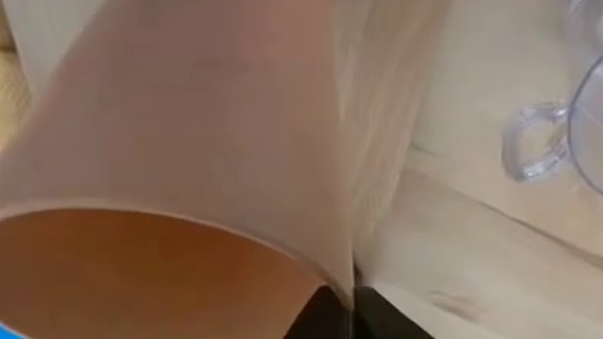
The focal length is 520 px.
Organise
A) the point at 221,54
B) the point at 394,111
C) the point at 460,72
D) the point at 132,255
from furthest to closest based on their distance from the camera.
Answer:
the point at 460,72, the point at 394,111, the point at 132,255, the point at 221,54

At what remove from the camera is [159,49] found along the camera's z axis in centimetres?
10.7

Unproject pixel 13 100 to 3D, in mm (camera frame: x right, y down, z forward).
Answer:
(-154, -36, 280)

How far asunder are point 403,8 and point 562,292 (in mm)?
208

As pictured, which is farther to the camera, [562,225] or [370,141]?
[562,225]

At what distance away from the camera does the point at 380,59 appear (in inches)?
7.96

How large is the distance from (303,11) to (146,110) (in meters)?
0.061

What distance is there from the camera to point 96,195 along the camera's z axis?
0.081m

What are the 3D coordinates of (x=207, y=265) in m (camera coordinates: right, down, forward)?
(-0.026, 0.027, 0.143)

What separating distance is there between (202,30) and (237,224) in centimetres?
5.0

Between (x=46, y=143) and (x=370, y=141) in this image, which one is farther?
(x=370, y=141)

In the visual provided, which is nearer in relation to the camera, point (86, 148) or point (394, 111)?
point (86, 148)

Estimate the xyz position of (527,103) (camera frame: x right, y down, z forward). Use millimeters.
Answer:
(105, -30, 242)

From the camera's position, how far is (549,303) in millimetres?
307

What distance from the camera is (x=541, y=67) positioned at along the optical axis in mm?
231

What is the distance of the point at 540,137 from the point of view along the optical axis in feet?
0.816

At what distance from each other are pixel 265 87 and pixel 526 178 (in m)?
0.194

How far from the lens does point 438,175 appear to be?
0.915ft

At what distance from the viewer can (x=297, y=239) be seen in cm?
9.0

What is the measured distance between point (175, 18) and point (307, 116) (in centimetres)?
3.6

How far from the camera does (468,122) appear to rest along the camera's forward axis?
0.256 m

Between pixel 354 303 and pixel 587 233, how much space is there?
22.8 centimetres

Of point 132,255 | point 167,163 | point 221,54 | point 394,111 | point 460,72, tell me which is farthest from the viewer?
point 460,72
